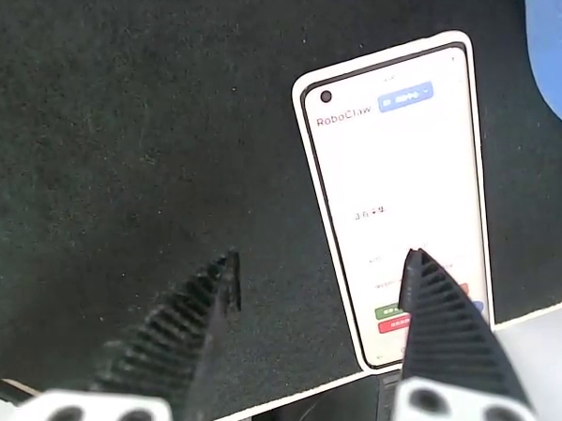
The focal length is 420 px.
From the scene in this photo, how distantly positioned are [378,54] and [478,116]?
0.170 feet

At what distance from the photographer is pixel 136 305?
0.682 feet

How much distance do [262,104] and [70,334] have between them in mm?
148

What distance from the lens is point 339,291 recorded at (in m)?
0.21

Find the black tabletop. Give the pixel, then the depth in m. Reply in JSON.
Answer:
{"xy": [128, 130], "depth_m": 0.176}

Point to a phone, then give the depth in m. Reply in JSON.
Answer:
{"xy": [399, 194], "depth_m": 0.190}

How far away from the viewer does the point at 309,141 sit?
18.1cm

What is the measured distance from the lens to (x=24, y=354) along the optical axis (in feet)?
0.71

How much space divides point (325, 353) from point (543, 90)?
0.527 feet

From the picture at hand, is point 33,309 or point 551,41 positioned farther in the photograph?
point 33,309

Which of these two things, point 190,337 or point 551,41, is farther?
point 551,41

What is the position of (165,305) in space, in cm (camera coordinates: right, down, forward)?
(-2.9, 2.4, 10.5)

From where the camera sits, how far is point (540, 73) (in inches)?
6.88

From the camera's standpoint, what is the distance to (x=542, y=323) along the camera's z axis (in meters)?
0.23

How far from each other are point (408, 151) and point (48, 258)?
16.9 centimetres

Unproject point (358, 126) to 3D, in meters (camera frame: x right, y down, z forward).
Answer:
(0.033, -0.035, 0.177)

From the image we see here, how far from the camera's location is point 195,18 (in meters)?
0.16

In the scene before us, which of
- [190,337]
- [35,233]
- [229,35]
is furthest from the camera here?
[35,233]

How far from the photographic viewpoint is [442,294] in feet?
0.35
